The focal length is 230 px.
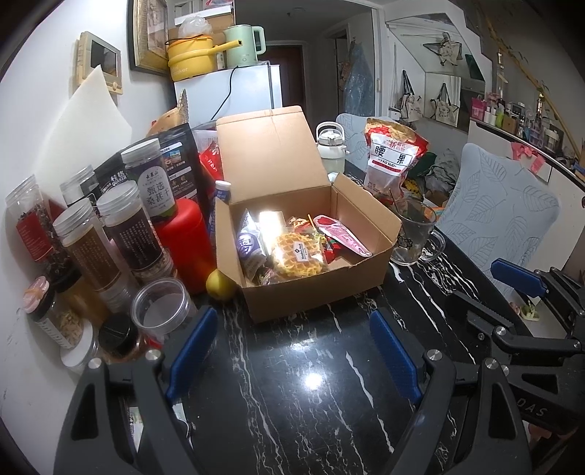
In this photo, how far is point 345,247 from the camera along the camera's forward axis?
42.9cm

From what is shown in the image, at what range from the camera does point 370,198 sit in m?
0.37

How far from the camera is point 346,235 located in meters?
0.43

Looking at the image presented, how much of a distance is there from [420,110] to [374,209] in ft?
7.23

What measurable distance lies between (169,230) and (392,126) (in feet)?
1.68

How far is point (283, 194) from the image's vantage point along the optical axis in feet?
1.55

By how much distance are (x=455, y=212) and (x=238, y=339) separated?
2.669ft

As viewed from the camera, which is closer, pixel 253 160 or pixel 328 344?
pixel 328 344

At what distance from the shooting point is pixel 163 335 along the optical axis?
218 mm

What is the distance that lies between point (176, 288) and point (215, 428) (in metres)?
0.19

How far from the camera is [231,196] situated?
1.471 ft

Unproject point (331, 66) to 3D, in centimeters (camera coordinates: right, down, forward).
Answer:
(57.0, -255.4, 237.8)

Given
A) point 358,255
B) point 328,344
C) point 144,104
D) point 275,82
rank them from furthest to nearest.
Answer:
1. point 275,82
2. point 144,104
3. point 358,255
4. point 328,344

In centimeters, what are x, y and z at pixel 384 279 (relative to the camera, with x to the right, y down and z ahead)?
(16.9, 5.9, 38.1)

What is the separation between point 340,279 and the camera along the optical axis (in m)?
0.31

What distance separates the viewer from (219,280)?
0.34m

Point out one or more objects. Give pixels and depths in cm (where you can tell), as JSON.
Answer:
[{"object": "black white-veined marble table", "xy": [311, 394], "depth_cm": 24.1}, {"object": "lemon", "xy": [220, 285], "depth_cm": 33.9}, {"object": "glass mug", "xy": [413, 234]}, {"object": "open cardboard box", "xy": [314, 292], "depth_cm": 31.4}]

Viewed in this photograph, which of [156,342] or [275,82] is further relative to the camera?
[275,82]
